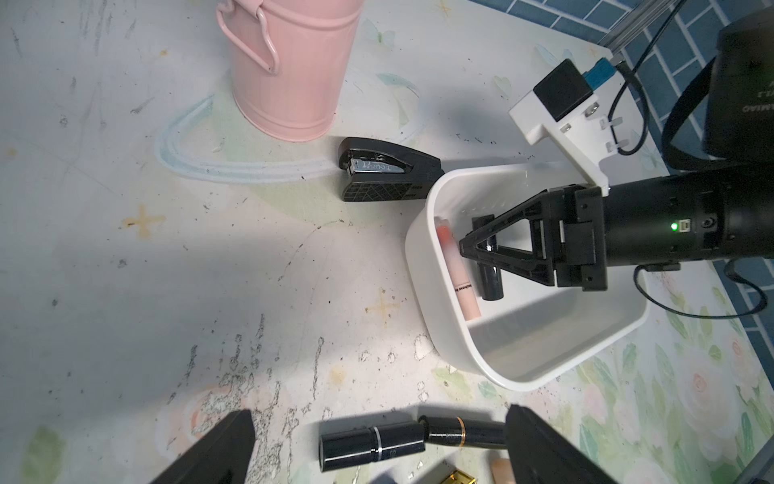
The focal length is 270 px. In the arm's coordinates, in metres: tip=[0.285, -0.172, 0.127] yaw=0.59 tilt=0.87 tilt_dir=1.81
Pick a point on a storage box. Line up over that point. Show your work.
Storage box: pixel (415, 267)
Where the gripper would land: (315, 385)
Error right in the image ≈ 0.075 m
Error up in the image ≈ 0.087 m
Image right, in the arm's axes = (cos(yaw), sin(yaw)) = (cos(0.59), sin(0.59)) = (0.831, 0.556)
Image up, in the arm's axes = (-sin(yaw), cos(yaw)) = (-0.556, 0.831)
Move = error right · image right + error up · image up = 0.075 · (0.831, 0.556) + 0.087 · (-0.556, 0.831) = (0.014, 0.114) m
New position = tip + move = (0.285, -0.172) + (0.014, 0.114) = (0.299, -0.058) m
Distance to move = √(0.014² + 0.114²) = 0.115 m
Lined up already (within 0.02 m)? 0.115 ≥ 0.02, so no
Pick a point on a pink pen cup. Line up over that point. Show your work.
Pink pen cup: pixel (293, 71)
Where the gripper would land: (315, 385)
Error right in the image ≈ -0.042 m
Error up in the image ≈ 0.191 m
Image right, in the arm's axes = (cos(yaw), sin(yaw)) = (cos(0.59), sin(0.59)) = (0.831, 0.556)
Image up, in the arm's axes = (-sin(yaw), cos(yaw)) = (-0.556, 0.831)
Move = error right · image right + error up · image up = -0.042 · (0.831, 0.556) + 0.191 · (-0.556, 0.831) = (-0.141, 0.135) m
New position = tip + move = (0.285, -0.172) + (-0.141, 0.135) = (0.144, -0.037) m
Distance to move = √((-0.141)² + 0.135²) = 0.195 m
Lined up already (within 0.02 m)? 0.195 ≥ 0.02, so no
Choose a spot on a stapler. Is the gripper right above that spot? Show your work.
Stapler: pixel (389, 176)
Where the gripper would land: (315, 385)
Error right in the image ≈ 0.047 m
Error up in the image ≈ 0.161 m
Image right, in the arm's axes = (cos(yaw), sin(yaw)) = (cos(0.59), sin(0.59)) = (0.831, 0.556)
Image up, in the arm's axes = (-sin(yaw), cos(yaw)) = (-0.556, 0.831)
Move = error right · image right + error up · image up = 0.047 · (0.831, 0.556) + 0.161 · (-0.556, 0.831) = (-0.050, 0.160) m
New position = tip + move = (0.285, -0.172) + (-0.050, 0.160) = (0.235, -0.012) m
Distance to move = √((-0.050)² + 0.160²) = 0.168 m
Lined up (within 0.02 m)? 0.168 ≥ 0.02, so no
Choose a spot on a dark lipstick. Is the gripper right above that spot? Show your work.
Dark lipstick: pixel (491, 279)
Where the gripper would land: (315, 385)
Error right in the image ≈ 0.158 m
Error up in the image ≈ 0.085 m
Image right, in the arm's axes = (cos(yaw), sin(yaw)) = (cos(0.59), sin(0.59)) = (0.831, 0.556)
Image up, in the arm's axes = (-sin(yaw), cos(yaw)) = (-0.556, 0.831)
Move = error right · image right + error up · image up = 0.158 · (0.831, 0.556) + 0.085 · (-0.556, 0.831) = (0.084, 0.158) m
New position = tip + move = (0.285, -0.172) + (0.084, 0.158) = (0.369, -0.014) m
Distance to move = √(0.084² + 0.158²) = 0.179 m
Lined up (within 0.02 m)? 0.179 ≥ 0.02, so no
